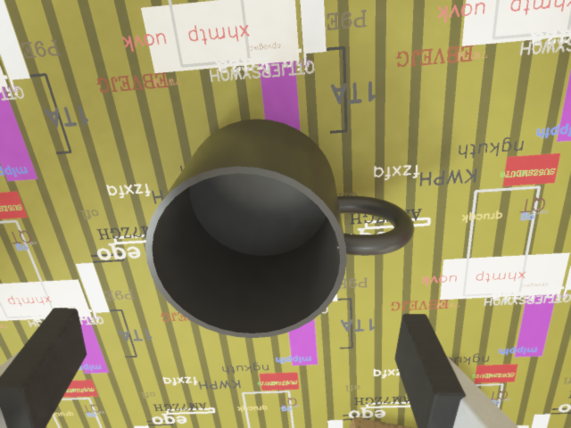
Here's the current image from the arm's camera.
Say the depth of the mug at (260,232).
approximately 0.272 m

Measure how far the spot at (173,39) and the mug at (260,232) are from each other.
approximately 0.120 m

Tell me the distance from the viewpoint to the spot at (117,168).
approximately 0.260 m

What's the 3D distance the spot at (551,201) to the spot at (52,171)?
approximately 0.301 m

